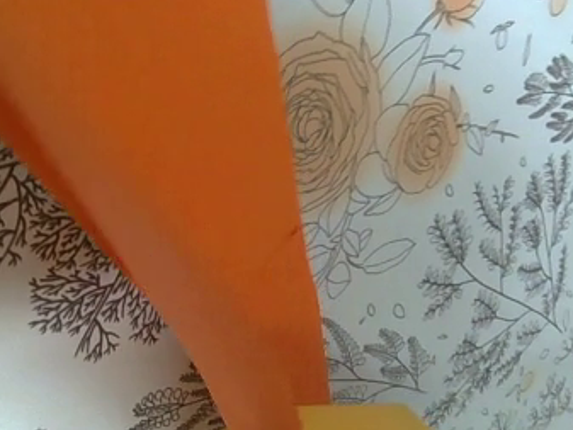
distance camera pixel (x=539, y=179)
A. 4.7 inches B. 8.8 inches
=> B
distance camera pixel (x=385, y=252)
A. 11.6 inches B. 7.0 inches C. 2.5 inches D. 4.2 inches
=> B
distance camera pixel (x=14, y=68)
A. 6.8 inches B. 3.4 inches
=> B
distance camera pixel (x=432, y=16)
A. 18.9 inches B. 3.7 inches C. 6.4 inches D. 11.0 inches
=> C
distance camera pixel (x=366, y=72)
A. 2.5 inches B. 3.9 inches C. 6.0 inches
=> C
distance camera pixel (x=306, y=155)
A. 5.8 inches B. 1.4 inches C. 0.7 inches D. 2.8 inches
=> A
